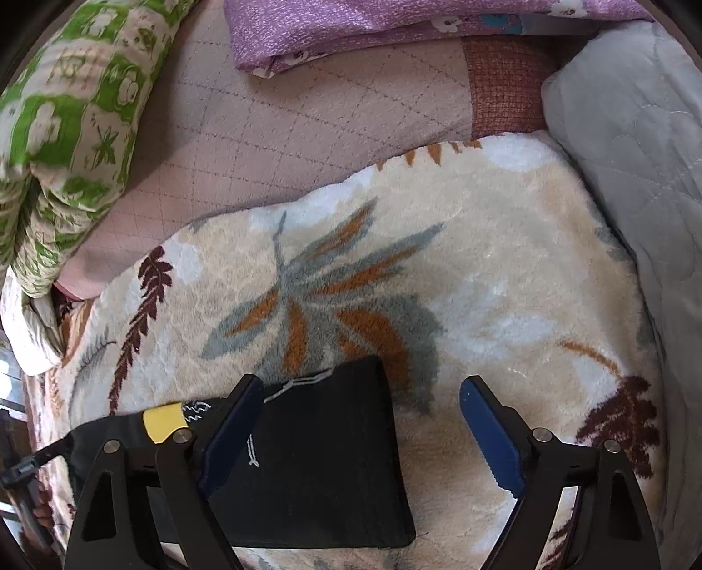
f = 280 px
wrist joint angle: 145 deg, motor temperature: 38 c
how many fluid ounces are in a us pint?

there are 16 us fluid ounces in a us pint.

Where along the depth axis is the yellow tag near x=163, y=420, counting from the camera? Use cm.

16.5 cm.

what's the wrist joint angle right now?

the wrist joint is at 145 degrees.

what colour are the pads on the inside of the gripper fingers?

the pads are dark blue.

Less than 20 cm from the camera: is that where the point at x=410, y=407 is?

Yes.

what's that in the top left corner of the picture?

it's a bunched-up piece of patterned fabric, maybe a pillow or bedding.

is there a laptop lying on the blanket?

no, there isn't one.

